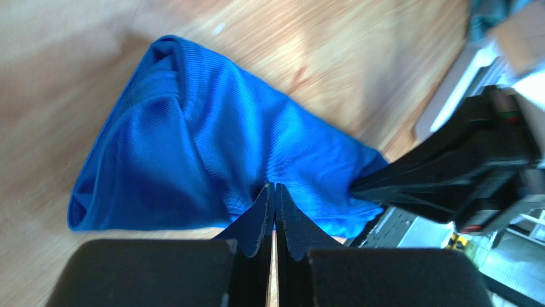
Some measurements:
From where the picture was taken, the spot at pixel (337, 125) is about 0.215m away.
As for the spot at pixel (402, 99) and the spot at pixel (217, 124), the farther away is the spot at pixel (402, 99).
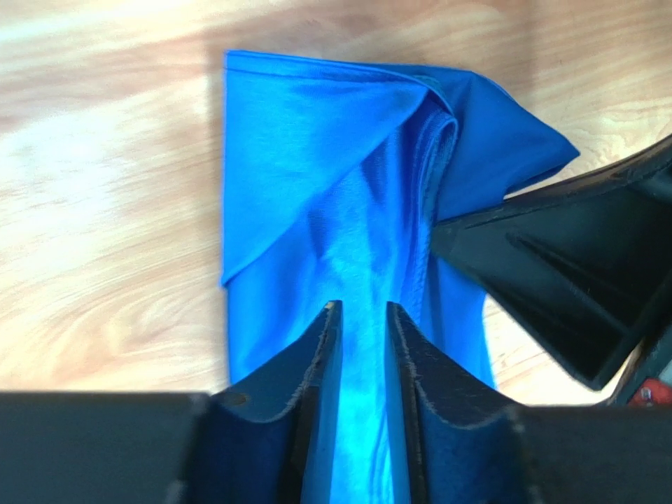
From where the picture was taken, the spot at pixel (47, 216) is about 0.161m away.
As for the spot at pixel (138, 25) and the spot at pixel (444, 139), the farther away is the spot at pixel (444, 139).
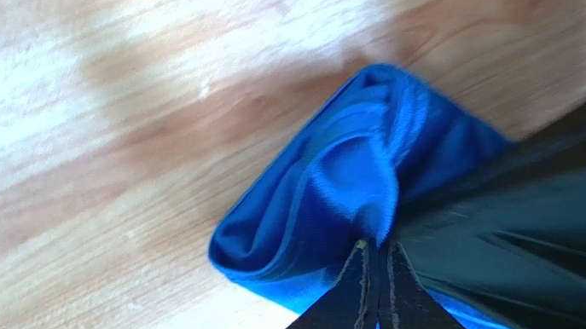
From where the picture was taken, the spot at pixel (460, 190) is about 0.133m away.
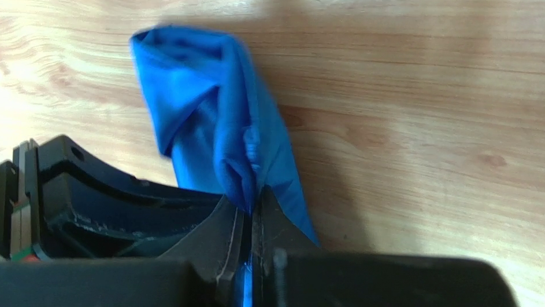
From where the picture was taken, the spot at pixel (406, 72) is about 0.153m away.
